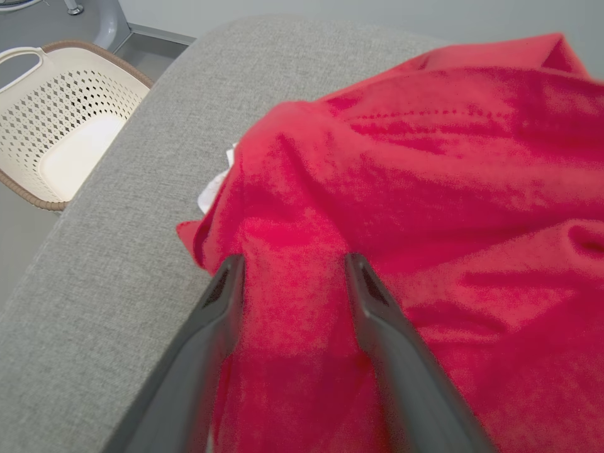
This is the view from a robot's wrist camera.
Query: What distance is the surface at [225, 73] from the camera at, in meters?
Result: 0.207
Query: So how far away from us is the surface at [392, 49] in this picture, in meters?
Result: 0.228
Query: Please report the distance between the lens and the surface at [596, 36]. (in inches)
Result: 16.3
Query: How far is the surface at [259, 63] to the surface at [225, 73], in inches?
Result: 0.9
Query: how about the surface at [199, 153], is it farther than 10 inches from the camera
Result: no
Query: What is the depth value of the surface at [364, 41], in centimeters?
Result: 23.2
